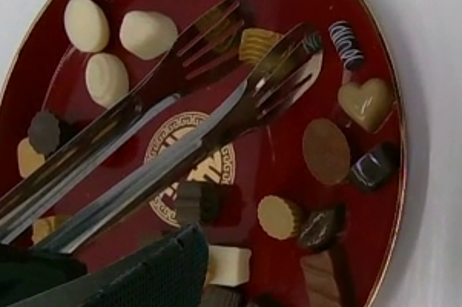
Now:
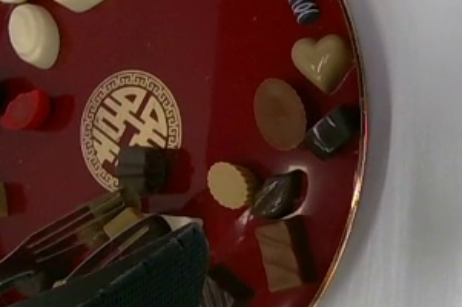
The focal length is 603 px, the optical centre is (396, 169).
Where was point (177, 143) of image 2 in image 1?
[230, 179]
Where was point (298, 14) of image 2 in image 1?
[345, 60]
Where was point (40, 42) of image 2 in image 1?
[112, 86]
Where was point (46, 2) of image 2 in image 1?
[119, 51]
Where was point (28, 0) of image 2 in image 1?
[103, 50]
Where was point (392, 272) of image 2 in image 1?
[428, 302]
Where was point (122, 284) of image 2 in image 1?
on the gripper
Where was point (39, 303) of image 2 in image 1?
on the gripper
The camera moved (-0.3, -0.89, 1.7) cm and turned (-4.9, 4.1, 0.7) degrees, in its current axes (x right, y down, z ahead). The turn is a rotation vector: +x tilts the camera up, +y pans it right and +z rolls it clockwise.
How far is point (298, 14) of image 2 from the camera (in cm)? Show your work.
Same point in image 1: (345, 60)
Lens distortion: small
Without the rotation = (345, 60) rotated by (4.9, -4.1, -0.7) degrees = (298, 5)
Disparity in y = 5 - 14 = -9 px, too small to triangulate
Depth by eye ~ 29.2 cm
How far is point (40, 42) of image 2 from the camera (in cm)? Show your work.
Same point in image 1: (112, 86)
Lens distortion: too large to triangulate
Depth by eye ~ 34.1 cm
